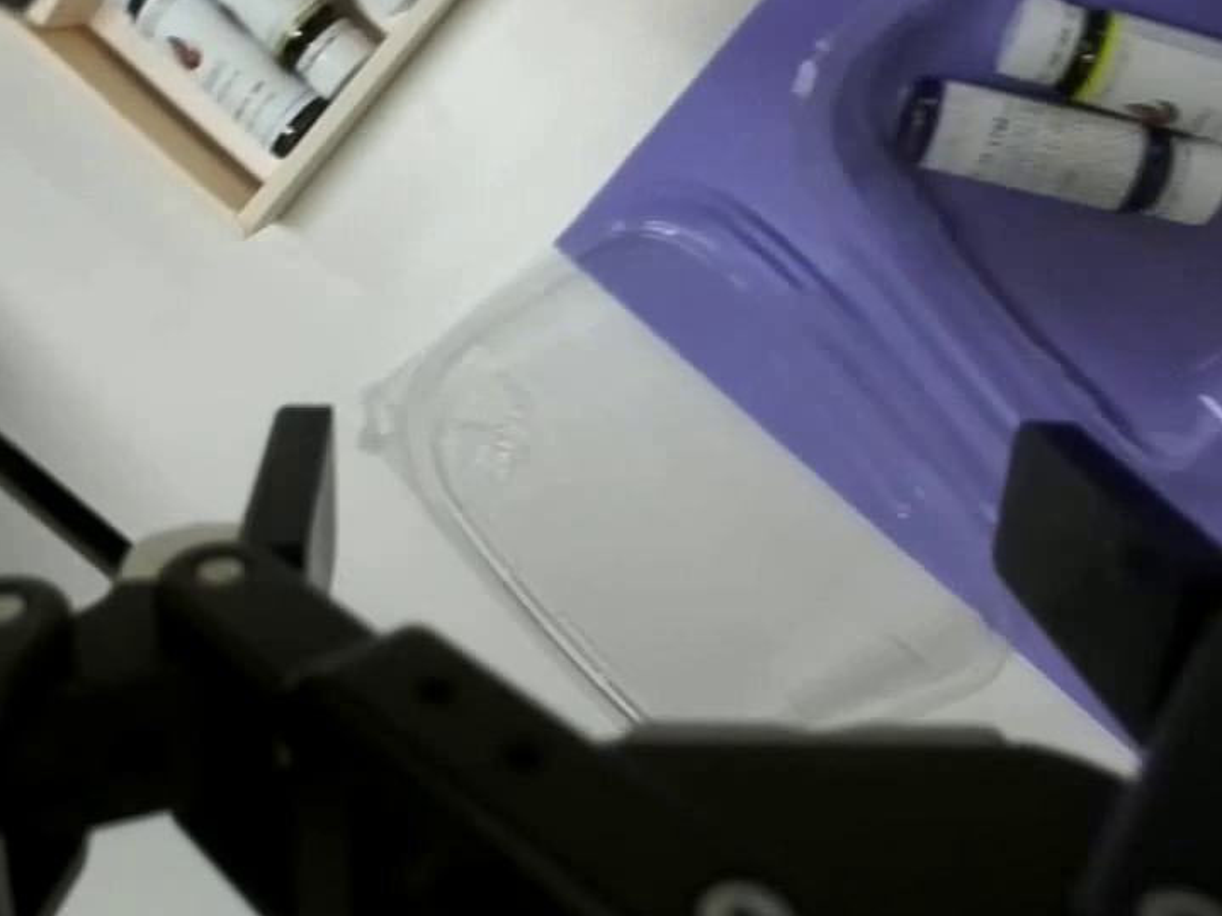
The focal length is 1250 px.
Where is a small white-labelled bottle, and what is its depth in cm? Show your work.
Position in the image: (1051, 150)
Edge pixels: (1054, 197), (1075, 107)
Size in pixels = sqrt((1075 - 1054)^2 + (197 - 107)^2) = 92 px
True size ≈ 2.3 cm
Depth = focal length * true size / size in pixels = 1250 * 2.3 / 92 = 31.2 cm
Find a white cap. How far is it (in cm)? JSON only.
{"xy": [1042, 34], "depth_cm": 31.7}
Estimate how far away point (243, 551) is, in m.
0.118
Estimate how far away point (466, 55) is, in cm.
37.4
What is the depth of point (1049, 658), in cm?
38.3
